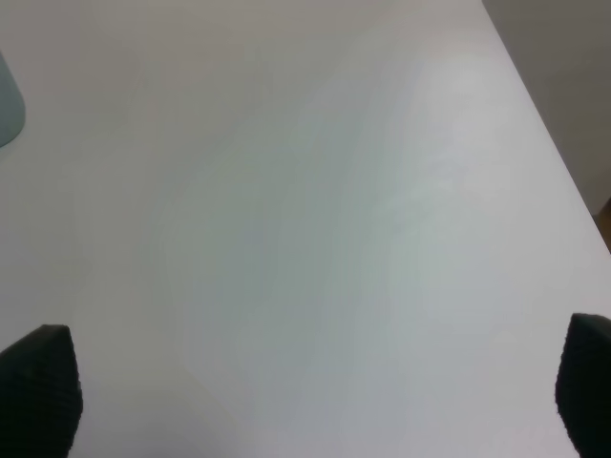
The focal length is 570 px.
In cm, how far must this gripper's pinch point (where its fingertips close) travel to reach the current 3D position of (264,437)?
21.7

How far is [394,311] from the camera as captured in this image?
1.212 feet

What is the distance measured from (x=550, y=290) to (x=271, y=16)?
0.372 metres

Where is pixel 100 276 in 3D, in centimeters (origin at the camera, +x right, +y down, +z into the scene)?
(-13.4, 2.9, 38.2)

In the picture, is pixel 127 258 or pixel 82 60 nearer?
pixel 127 258

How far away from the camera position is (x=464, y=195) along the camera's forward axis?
0.431m

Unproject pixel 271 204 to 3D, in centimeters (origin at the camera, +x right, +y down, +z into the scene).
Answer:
(-2.3, -2.1, 42.3)

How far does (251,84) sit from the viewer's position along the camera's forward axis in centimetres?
50.9

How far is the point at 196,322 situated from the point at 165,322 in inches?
0.75

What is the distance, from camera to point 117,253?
0.394 meters

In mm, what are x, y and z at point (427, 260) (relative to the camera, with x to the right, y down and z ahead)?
(85, 19, 394)

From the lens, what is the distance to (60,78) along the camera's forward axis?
1.663 feet

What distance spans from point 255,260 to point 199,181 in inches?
3.36

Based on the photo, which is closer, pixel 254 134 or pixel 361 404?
pixel 361 404

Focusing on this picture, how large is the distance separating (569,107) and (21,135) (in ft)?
3.007

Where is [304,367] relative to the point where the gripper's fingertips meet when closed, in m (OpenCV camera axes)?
(-0.004, 0.050, 0.225)

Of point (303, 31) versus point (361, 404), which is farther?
point (303, 31)

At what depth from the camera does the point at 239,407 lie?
329 millimetres

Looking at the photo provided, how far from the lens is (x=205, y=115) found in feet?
1.581

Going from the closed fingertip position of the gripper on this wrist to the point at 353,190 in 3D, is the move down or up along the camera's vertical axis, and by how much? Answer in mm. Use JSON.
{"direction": "up", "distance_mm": 63}

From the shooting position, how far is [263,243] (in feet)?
1.314

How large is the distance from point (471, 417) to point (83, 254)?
0.268m

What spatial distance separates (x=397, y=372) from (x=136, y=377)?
0.506 ft

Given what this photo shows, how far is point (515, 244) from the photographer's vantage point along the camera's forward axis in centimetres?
40.4

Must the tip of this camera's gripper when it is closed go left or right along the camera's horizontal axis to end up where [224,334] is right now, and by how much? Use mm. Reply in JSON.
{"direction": "left", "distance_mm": 53}
